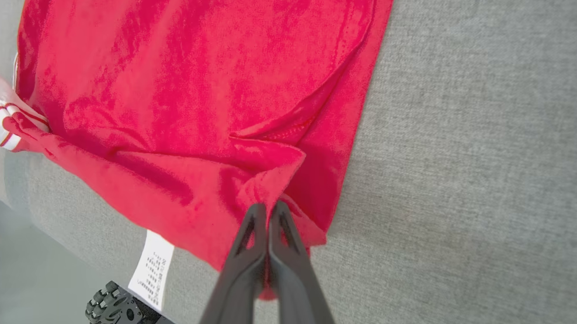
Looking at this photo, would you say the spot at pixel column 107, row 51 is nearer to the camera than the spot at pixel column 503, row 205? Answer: No.
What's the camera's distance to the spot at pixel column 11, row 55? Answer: The camera sees the spot at pixel column 11, row 55 at a depth of 13.4in.
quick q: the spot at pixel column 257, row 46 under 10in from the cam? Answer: Yes.
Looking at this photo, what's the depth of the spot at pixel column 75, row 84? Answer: The spot at pixel column 75, row 84 sits 9.7in from the camera.
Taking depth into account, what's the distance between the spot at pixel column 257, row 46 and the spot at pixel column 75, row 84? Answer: The distance from the spot at pixel column 257, row 46 to the spot at pixel column 75, row 84 is 7.6in.
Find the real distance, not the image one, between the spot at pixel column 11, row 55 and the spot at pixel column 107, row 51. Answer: The segment joining the spot at pixel column 11, row 55 and the spot at pixel column 107, row 51 has a length of 9.8in.
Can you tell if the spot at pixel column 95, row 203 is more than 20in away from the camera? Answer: No.
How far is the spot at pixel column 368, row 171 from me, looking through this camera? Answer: The distance from the camera to the spot at pixel column 368, row 171 is 5.9in.
